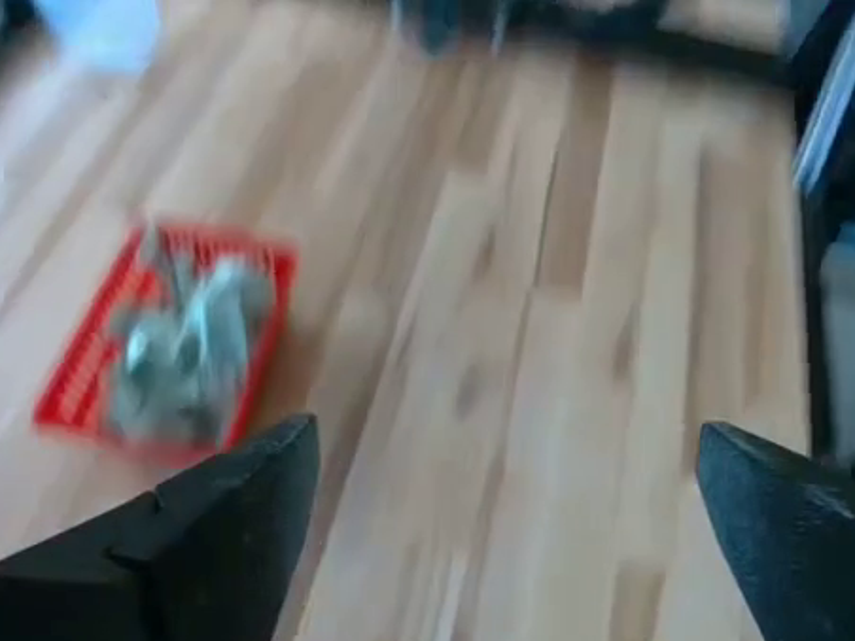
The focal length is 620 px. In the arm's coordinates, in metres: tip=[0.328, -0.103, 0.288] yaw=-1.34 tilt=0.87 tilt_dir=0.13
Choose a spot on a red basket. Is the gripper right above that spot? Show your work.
Red basket: at (69, 409)
Going straight down, the gripper lands at: (420, 618)
Gap right in the image ≈ -0.213 m
Gap up in the image ≈ 0.105 m
Image right, in the arm's axes = (cos(yaw), sin(yaw)) = (cos(-1.34), sin(-1.34)) = (0.229, -0.973)
Image up, in the arm's axes = (-sin(yaw), cos(yaw)) = (0.973, 0.229)
Move = gap right × image right + gap up × image up = -0.213 × (0.229, -0.973) + 0.105 × (0.973, 0.229) = (0.053, 0.231) m
Goal = tip + move = (0.328, -0.103) + (0.053, 0.231) = (0.381, 0.128) m
Length of the move = √(0.053² + 0.231²) = 0.237 m
Lined up (within 0.02 m)? 0.237 ≥ 0.02, so no
